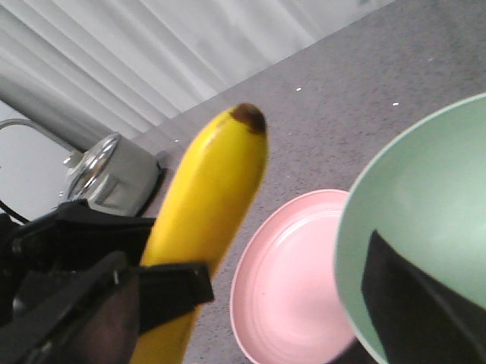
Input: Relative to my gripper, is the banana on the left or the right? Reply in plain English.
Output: To bring the tool in line with the banana, nudge it left.
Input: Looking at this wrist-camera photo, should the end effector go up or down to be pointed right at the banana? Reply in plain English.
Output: As shown by the wrist cam, the gripper reaches the banana in aim by moving up.
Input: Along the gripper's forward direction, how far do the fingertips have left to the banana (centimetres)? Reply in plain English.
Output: Along the tool axis, the banana sits beyond the tool tip by 4.6 cm.
